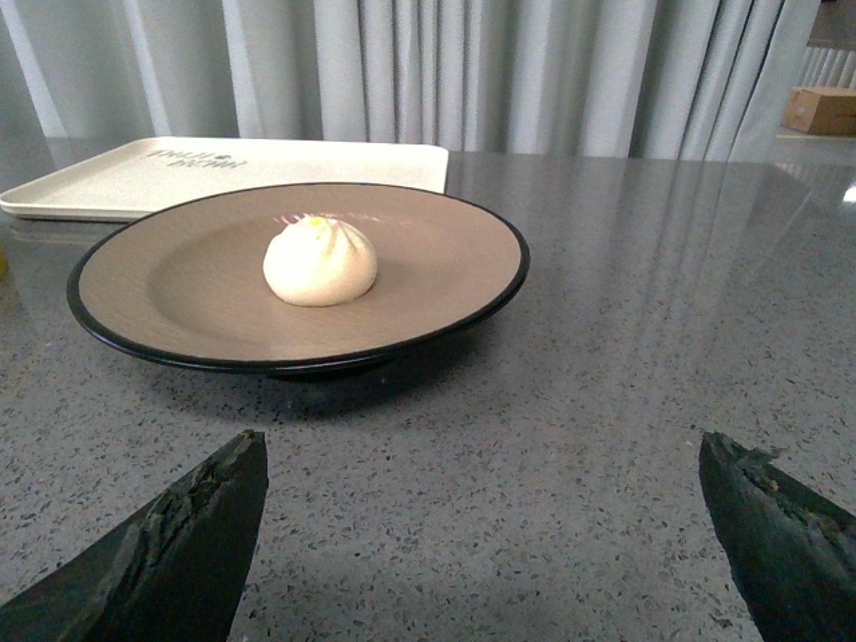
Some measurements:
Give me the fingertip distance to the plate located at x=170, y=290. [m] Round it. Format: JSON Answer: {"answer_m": 0.22}
